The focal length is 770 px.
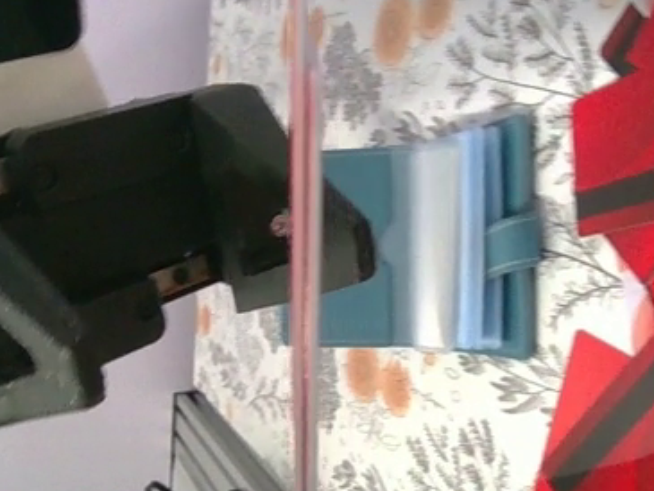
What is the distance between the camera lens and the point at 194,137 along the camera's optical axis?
0.222 m

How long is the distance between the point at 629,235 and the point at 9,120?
8.20 inches

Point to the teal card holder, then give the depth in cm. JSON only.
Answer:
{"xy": [432, 230], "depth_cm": 36.5}

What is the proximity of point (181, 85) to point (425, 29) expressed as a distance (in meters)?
0.414

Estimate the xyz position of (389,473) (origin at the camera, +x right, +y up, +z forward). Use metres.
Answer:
(0.035, -0.130, 0.430)

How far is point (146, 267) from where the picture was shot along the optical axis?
22.7 cm

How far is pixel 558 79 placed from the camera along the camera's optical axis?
1.044ft

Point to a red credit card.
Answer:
(301, 131)

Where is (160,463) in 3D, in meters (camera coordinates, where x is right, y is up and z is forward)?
(-0.188, -0.245, 0.845)

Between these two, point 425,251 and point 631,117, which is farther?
point 425,251

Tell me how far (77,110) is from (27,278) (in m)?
0.080

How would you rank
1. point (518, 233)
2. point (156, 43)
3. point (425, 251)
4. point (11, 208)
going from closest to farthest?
point (11, 208), point (518, 233), point (425, 251), point (156, 43)

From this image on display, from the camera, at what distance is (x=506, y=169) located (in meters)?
0.334

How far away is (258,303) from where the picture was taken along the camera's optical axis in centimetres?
22.3

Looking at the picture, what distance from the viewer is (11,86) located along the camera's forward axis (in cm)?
20.0

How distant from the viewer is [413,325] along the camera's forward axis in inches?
15.17

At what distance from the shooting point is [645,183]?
0.273 m

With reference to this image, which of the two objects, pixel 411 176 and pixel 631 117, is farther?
pixel 411 176

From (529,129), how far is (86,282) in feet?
0.661
